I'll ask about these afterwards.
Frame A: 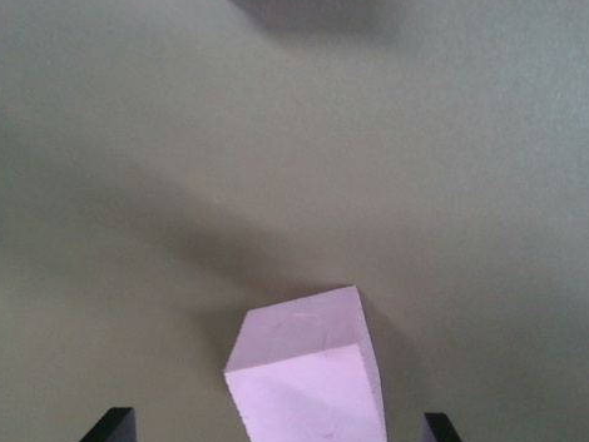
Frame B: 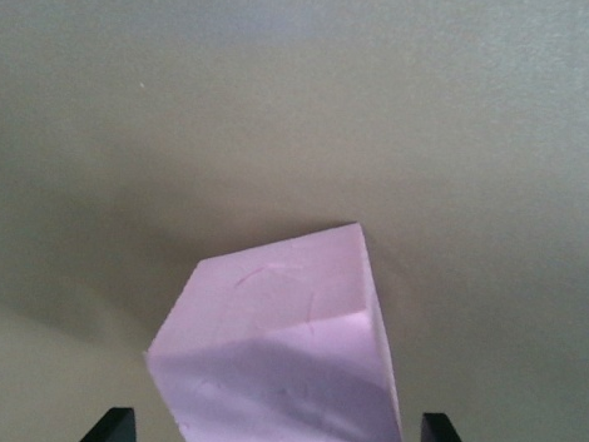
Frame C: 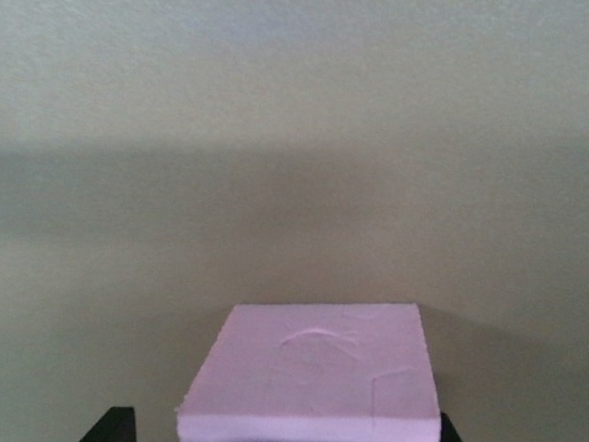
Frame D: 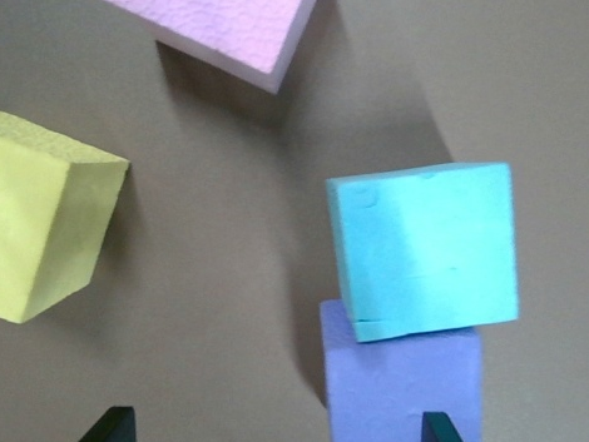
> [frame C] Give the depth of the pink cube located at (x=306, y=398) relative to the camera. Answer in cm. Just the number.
11.3
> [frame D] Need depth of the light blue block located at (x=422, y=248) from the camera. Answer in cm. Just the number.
17.1
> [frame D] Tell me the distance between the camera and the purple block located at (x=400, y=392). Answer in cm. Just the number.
18.0
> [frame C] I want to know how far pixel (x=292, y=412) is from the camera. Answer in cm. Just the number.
10.9
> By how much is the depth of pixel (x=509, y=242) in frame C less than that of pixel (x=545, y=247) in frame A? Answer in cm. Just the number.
9.7
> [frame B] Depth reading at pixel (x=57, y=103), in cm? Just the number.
16.7
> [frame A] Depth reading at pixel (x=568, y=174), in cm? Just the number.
23.5
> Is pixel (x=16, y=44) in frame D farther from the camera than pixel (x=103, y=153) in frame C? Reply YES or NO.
YES
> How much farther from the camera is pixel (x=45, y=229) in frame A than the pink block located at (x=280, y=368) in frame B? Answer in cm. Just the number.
14.4
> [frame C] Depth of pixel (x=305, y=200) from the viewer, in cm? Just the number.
15.4
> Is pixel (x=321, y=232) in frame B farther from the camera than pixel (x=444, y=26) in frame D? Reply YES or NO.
NO
